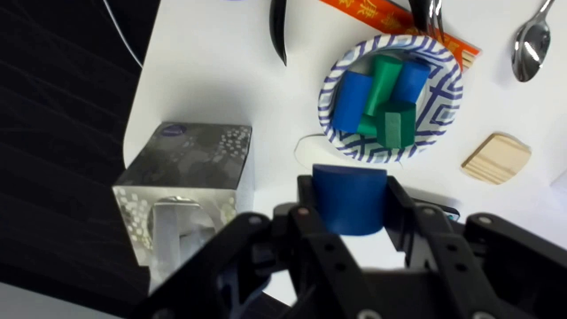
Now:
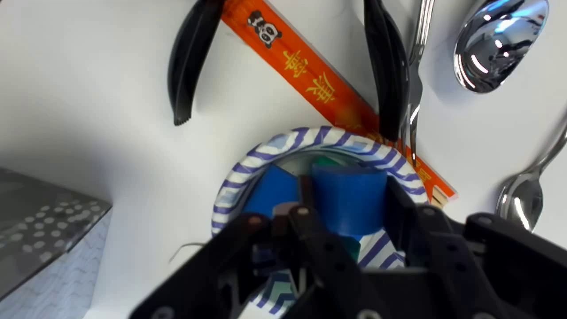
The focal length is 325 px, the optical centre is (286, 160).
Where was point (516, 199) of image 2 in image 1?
[526, 43]
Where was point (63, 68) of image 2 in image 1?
[202, 50]
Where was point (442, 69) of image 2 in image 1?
out of view
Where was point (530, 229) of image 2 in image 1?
[540, 61]
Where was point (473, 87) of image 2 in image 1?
out of view
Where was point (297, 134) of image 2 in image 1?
[359, 47]
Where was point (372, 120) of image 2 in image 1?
[408, 18]
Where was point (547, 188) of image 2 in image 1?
[553, 26]
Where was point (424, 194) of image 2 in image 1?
[453, 60]
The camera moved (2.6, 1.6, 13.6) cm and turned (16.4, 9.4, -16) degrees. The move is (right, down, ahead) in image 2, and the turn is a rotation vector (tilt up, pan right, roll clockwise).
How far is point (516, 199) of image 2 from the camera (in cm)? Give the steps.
Match in image 1: (526, 43)
Lens distortion: small
Without the rotation = (526, 43) rotated by (-16.4, -9.4, 16) degrees = (454, 200)
Disparity in x = 454 - 516 = -62 px
Pixels from centre = 454 - 286 = 168 px
Depth = (focal length × move right - pixels from centre × move ahead) / disparity = (325 × 2.6 - 168 × 13.6) / (-62) = (845 - 2284.8) / (-62) = -1439.8 / (-62) = 23.2 cm
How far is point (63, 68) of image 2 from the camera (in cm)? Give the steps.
Match in image 1: (202, 50)
Lens distortion: small
Without the rotation = (202, 50) rotated by (-16.4, -9.4, 16) degrees = (171, 118)
Disparity in x = 171 - 63 = 108 px
Pixels from centre = 171 - 286 = -115 px
Depth = (focal length × move right - pixels from centre × move ahead) / disparity = (325 × 2.6 - (-115) × 13.6) / 108 = (845 - (-1564)) / 108 = 2409 / 108 = 22.3 cm
